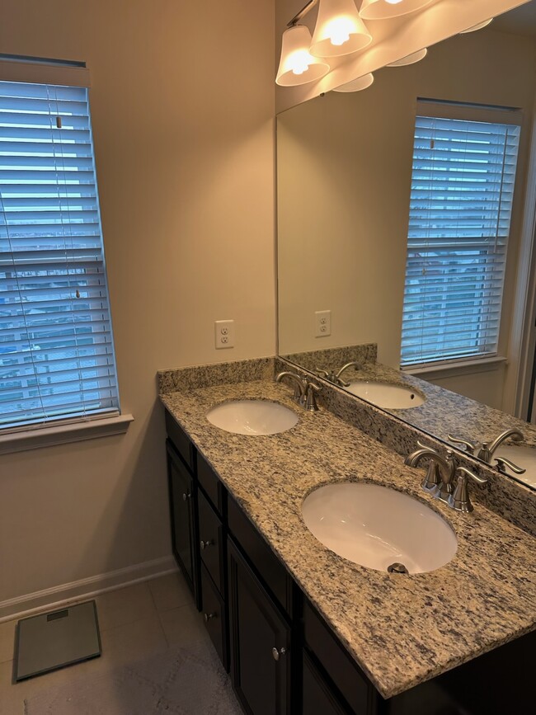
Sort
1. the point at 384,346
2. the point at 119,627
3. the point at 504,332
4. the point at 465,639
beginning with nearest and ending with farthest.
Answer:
the point at 465,639, the point at 504,332, the point at 384,346, the point at 119,627

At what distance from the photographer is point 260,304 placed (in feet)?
7.29

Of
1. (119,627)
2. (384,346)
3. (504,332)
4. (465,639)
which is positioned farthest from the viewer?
(119,627)

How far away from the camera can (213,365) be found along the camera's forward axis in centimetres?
218

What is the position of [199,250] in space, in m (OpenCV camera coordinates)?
(-0.29, -0.45, 2.04)

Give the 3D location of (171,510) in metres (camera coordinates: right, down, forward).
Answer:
(-0.44, 0.70, 2.23)

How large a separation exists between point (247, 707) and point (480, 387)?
1185mm

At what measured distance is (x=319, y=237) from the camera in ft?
6.62

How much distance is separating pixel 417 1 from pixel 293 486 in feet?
4.34

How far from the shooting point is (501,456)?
4.02ft

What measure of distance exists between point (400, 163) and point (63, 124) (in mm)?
1198

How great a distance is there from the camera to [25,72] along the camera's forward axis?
166 centimetres

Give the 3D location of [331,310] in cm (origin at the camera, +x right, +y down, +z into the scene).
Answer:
(26, -19, 199)

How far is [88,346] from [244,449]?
834mm

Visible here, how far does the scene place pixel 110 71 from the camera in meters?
1.77

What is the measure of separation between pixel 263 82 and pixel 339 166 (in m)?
0.52

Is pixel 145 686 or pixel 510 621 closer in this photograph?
pixel 510 621

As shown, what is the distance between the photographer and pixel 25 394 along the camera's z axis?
192 centimetres

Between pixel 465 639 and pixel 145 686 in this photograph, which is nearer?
pixel 465 639

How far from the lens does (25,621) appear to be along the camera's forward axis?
205cm

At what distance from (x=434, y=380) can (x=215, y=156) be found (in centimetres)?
125

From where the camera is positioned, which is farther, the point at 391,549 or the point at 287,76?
the point at 287,76

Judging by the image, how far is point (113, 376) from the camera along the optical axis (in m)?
2.04
